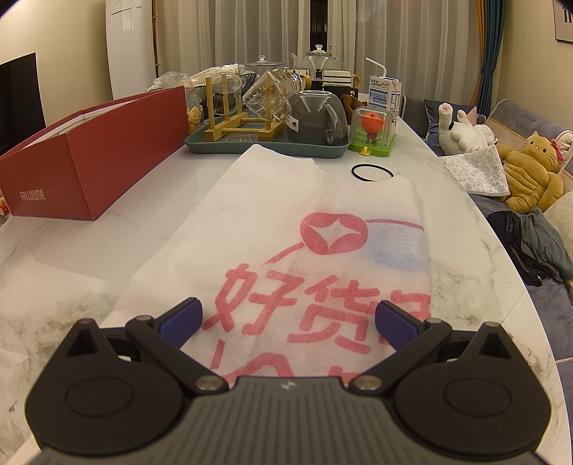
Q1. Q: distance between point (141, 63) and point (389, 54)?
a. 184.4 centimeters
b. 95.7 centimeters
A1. a. 184.4 centimeters

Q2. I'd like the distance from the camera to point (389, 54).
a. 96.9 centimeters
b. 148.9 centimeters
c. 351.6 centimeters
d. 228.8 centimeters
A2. b. 148.9 centimeters

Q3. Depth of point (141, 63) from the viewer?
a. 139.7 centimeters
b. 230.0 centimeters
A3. a. 139.7 centimeters

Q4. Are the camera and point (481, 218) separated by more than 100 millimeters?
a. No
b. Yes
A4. b. Yes

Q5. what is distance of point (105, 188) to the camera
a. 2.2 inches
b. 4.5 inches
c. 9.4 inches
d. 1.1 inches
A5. c. 9.4 inches

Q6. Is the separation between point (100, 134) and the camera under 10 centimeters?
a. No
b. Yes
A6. a. No

